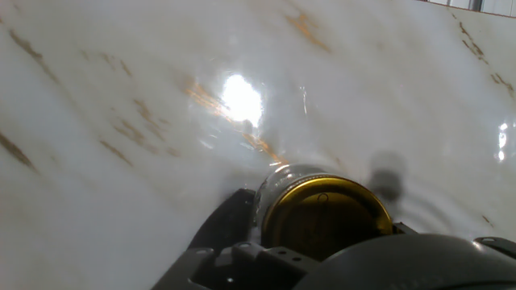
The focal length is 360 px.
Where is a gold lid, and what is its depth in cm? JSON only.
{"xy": [328, 214], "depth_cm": 20.8}
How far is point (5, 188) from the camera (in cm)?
27.3
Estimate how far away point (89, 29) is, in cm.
27.6
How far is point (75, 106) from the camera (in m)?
0.276
